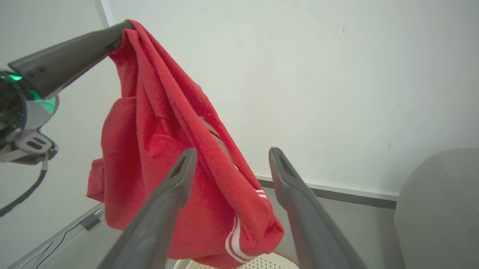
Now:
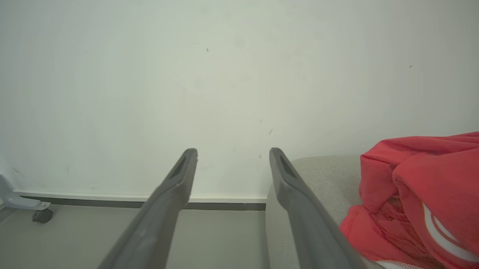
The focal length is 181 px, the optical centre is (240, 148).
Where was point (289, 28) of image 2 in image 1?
out of view
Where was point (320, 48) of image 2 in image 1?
out of view
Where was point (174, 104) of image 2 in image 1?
[299, 88]
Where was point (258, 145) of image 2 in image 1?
[389, 132]
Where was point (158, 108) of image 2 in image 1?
[283, 93]
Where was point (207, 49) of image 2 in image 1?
[345, 28]
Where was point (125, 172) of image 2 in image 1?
[242, 151]
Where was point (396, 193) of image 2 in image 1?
out of view
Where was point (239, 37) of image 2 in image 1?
[385, 11]
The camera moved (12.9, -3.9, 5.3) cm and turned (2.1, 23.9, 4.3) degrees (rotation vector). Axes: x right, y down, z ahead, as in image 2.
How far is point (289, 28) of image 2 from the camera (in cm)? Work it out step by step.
Same point in image 1: out of view, so can't triangulate
Depth ≈ 44.9 cm
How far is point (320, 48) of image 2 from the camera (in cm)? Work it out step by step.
Same point in image 1: out of view, so can't triangulate
Depth ≈ 46.4 cm
